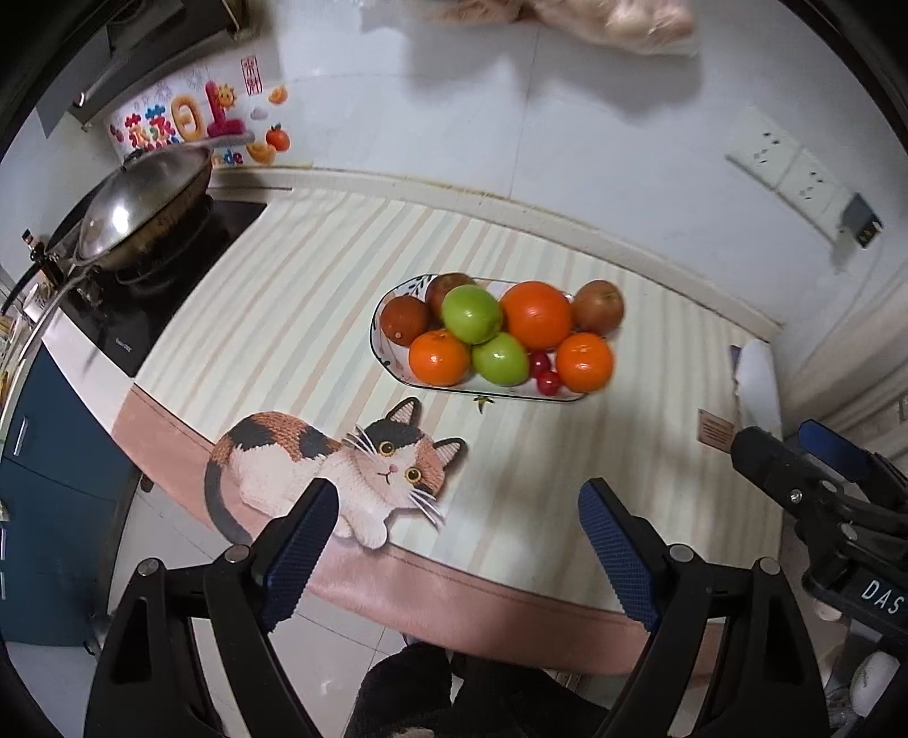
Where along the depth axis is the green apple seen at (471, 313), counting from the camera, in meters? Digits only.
0.316
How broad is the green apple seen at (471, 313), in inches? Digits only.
2.3
